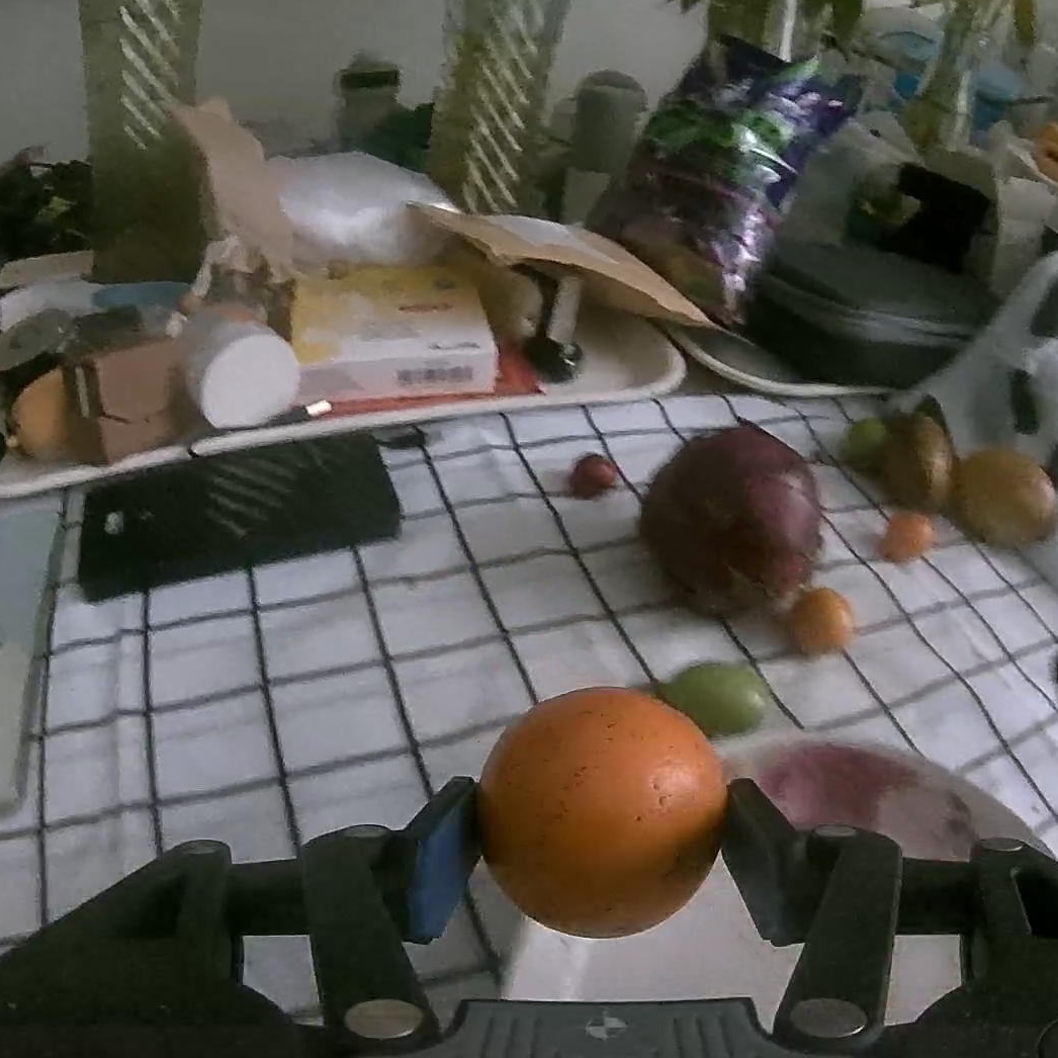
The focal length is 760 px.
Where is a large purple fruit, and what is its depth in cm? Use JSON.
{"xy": [736, 517], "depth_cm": 27.3}
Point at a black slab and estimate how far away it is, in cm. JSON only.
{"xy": [236, 517], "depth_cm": 29.7}
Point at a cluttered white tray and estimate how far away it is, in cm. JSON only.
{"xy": [610, 385], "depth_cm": 43.2}
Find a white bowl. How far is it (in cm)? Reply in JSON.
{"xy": [994, 810], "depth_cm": 23.5}
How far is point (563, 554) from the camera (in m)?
0.331
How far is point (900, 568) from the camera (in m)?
0.369
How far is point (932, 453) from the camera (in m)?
0.389
